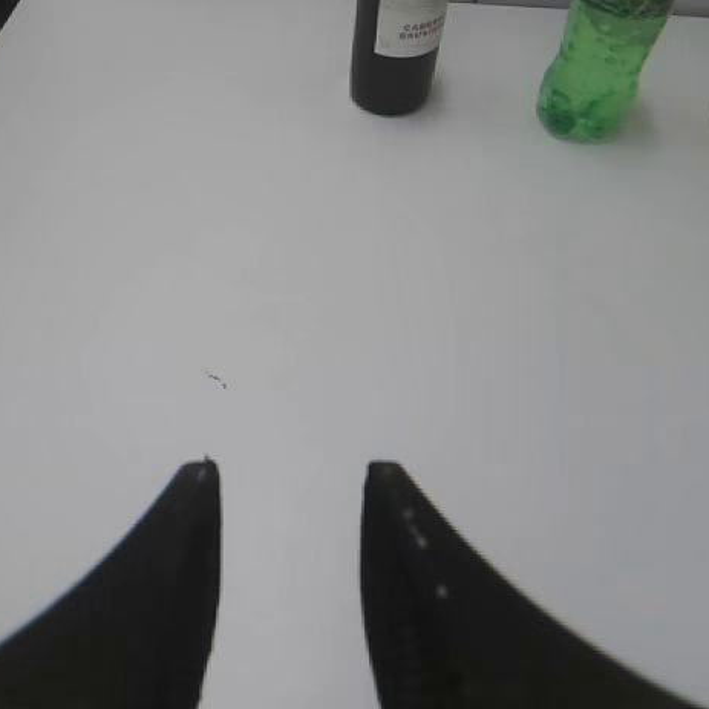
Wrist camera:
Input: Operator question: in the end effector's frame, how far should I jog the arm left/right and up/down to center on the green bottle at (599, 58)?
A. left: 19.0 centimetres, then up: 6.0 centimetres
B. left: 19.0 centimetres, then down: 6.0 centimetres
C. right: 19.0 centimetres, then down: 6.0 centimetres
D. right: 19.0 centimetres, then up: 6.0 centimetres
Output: D
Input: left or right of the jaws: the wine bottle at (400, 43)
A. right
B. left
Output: A
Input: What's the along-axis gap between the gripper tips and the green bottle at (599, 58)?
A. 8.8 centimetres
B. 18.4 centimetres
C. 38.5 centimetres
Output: C
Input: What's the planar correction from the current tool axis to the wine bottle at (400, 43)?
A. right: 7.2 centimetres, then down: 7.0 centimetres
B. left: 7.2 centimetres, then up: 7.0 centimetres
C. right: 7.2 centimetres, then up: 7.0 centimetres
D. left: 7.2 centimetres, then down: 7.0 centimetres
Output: C
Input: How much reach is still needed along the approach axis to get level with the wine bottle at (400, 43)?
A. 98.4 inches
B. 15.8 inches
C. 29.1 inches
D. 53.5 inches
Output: B
